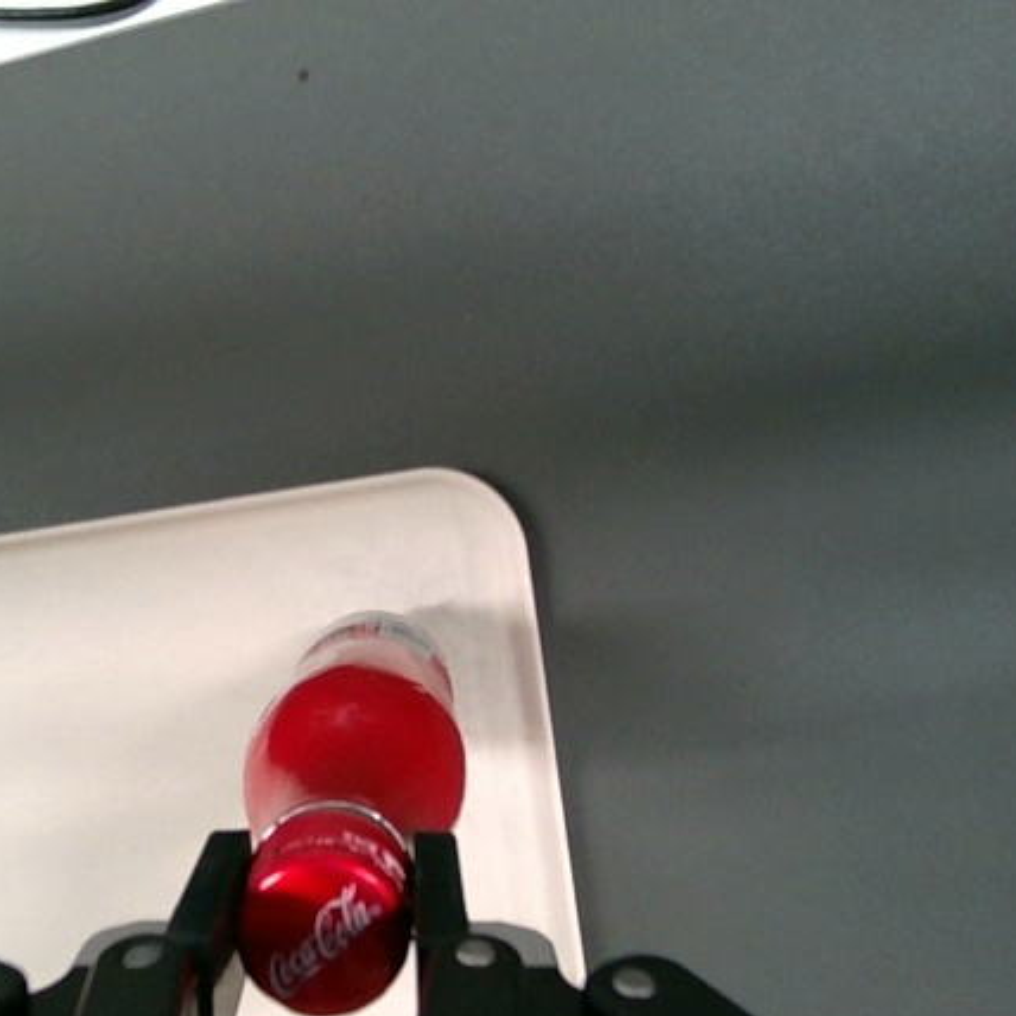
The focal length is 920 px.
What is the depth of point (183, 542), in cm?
35.3
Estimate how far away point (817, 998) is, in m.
0.338
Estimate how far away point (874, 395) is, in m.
0.321
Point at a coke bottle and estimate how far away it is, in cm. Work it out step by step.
Pixel: (357, 753)
Edge pixels: (248, 810), (457, 817)
Apparent size = sqrt((457 - 248)^2 + (817 - 810)^2) = 209 px
Actual size ≈ 4.4 cm
Depth = focal length * actual size / apparent size = 920 * 4.4 / 209 = 19.4 cm
